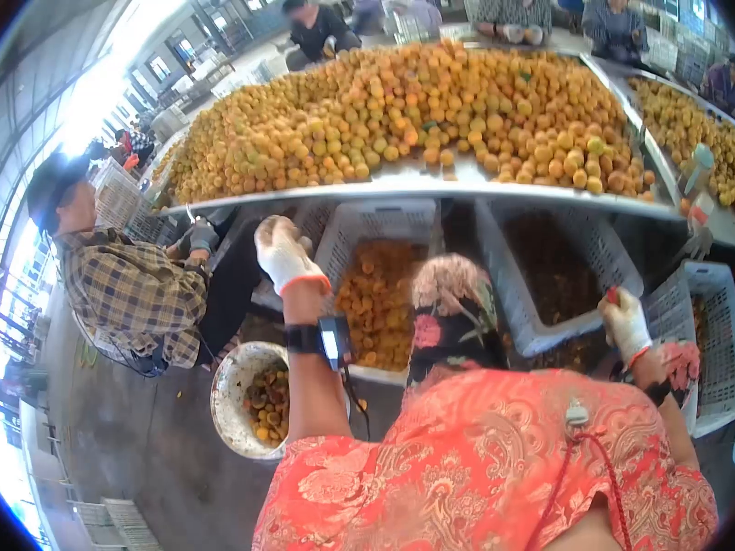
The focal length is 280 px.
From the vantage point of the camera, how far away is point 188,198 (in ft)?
3.485

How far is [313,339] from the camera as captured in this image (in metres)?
0.341

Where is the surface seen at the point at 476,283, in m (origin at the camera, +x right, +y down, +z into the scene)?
(0.190, 0.014, 0.464)

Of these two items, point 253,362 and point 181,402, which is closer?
point 253,362

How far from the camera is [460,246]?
114.1 cm

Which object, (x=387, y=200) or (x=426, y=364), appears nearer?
(x=426, y=364)

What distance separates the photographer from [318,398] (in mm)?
331

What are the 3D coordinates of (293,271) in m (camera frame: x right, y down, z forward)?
(-0.093, -0.005, 0.346)

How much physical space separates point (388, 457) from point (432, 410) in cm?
7.6

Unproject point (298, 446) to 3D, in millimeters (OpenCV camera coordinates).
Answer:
(-80, 195, 273)

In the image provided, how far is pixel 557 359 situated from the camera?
705 millimetres

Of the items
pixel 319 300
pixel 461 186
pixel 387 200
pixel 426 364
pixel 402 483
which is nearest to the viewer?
pixel 402 483

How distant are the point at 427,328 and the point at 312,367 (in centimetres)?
21.4

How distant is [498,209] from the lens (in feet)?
2.238

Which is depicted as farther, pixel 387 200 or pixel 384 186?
pixel 387 200

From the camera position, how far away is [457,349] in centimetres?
43.2

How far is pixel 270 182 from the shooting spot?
33.57 inches

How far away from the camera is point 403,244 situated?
1.038 meters

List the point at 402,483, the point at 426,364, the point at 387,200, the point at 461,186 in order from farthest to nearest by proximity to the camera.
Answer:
the point at 387,200 > the point at 461,186 > the point at 426,364 > the point at 402,483

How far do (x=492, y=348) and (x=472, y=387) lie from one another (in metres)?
0.199

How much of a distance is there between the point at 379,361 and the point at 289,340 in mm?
596

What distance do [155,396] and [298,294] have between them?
5.258 ft

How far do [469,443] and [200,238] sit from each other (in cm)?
83.5
